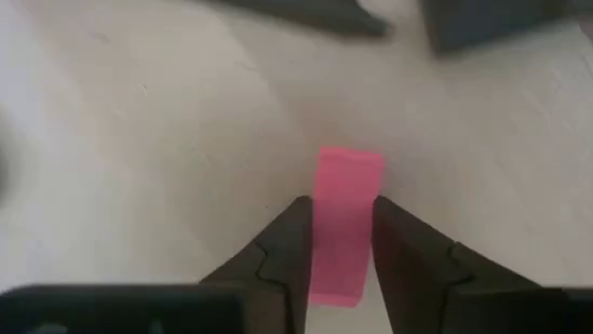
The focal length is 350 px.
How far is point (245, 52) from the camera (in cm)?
11.1
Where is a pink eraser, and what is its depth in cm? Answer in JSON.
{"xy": [342, 223], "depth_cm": 10.7}
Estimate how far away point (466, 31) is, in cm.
10.0
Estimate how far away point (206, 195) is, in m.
0.113
